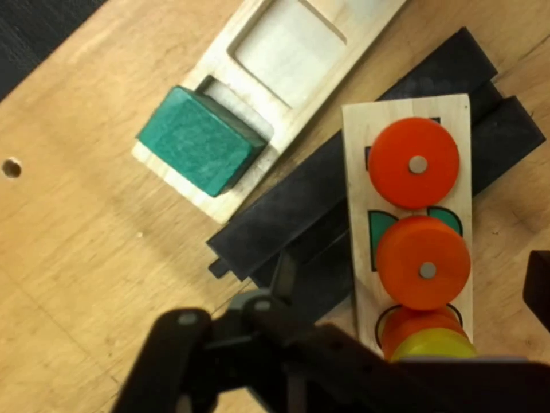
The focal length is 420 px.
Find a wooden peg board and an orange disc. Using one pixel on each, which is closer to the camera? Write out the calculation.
Wooden peg board: pixel (290, 45), depth ≈ 19.7 cm
Orange disc: pixel (415, 154), depth ≈ 16.7 cm
Comparison: 16.7 < 19.7
Answer: orange disc
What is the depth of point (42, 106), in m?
0.201
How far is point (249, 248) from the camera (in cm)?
19.8
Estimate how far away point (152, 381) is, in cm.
8.6
